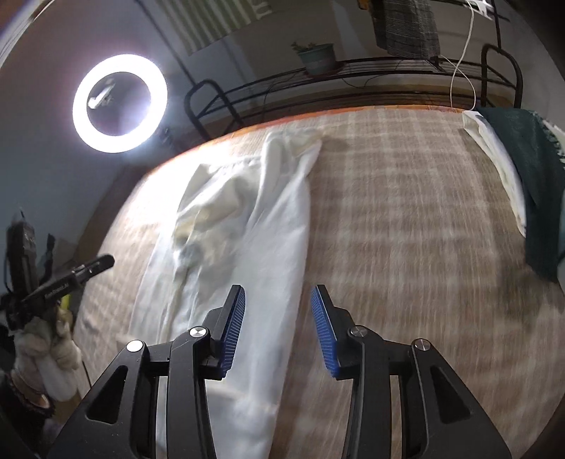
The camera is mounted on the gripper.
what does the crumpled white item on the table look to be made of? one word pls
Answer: Fabric
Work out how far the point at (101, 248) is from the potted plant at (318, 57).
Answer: 90.4 centimetres
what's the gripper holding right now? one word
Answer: Nothing
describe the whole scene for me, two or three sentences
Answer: A wide-angle view looks past two open gripper fingers at a tan checked surface with a crumpled white cloth or garment lying on the left side. A glowing ring light stands at the upper left, and a black metal rack with a potted plant and a hanging dark cloth runs along the back. A gloved hand with a dark device is at the left edge, and dark green and white fabric lies at the right edge.
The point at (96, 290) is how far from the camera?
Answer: 31.2 centimetres
